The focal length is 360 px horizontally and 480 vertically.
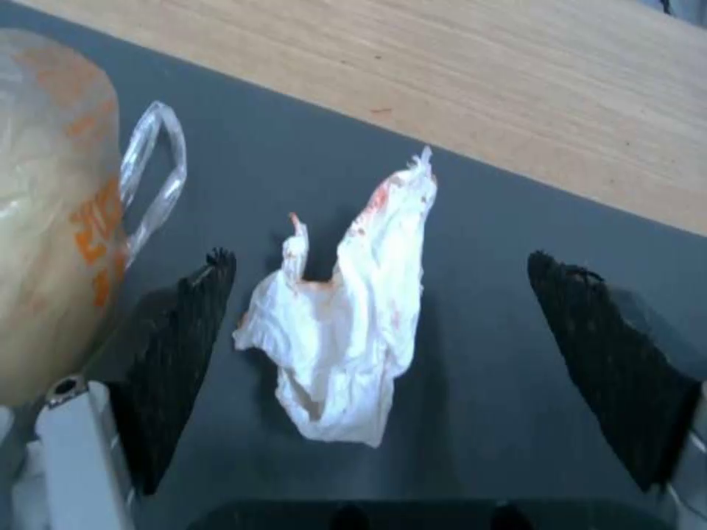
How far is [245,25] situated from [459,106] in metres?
0.13

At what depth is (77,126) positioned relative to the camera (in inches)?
3.82

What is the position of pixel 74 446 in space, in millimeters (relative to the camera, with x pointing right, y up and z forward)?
(-47, -23, 60)

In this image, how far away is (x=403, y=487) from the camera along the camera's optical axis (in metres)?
0.12

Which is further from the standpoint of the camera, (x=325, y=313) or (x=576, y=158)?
(x=576, y=158)

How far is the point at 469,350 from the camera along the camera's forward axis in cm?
14.9

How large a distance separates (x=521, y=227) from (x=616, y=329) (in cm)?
10.6

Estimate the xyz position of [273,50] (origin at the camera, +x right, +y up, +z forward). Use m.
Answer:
(-0.044, 0.090, 0.198)

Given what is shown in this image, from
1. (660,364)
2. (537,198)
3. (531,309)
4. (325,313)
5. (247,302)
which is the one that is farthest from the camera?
(537,198)

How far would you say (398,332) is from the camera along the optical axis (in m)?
0.10

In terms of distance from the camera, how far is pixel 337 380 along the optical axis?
101mm

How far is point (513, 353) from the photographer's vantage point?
0.15 meters

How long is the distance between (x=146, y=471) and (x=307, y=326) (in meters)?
0.05

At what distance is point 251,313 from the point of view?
114mm

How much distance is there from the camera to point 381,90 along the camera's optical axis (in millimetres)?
208

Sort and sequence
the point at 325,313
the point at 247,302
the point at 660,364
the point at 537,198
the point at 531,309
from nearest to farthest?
1. the point at 660,364
2. the point at 325,313
3. the point at 247,302
4. the point at 531,309
5. the point at 537,198

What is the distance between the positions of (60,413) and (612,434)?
0.12 metres

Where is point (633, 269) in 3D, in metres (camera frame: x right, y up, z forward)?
(0.159, -0.002, 0.201)

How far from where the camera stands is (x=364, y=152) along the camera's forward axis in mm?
180

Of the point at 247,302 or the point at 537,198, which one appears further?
the point at 537,198

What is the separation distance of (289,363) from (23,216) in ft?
0.22

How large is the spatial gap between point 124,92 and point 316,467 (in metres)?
0.14

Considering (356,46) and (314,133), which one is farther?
(356,46)
